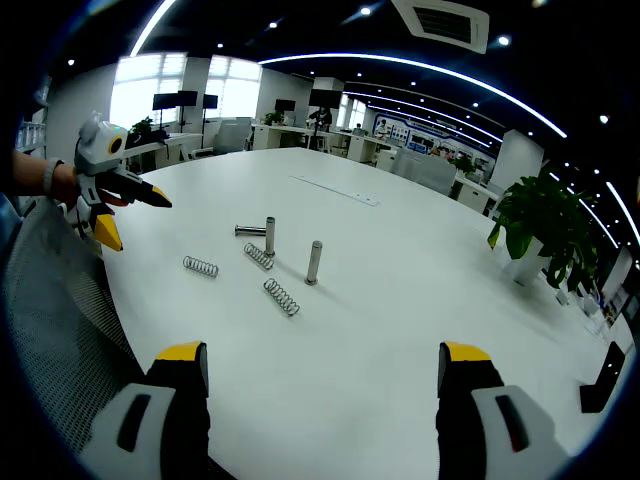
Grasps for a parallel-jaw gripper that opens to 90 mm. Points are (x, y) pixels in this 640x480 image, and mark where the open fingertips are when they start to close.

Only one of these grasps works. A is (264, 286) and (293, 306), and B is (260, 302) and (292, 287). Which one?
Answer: B

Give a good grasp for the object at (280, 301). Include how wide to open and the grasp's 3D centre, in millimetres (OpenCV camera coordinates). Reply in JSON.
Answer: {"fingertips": [[266, 277], [299, 322]], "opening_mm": 77, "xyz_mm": [-49, 59, 236]}

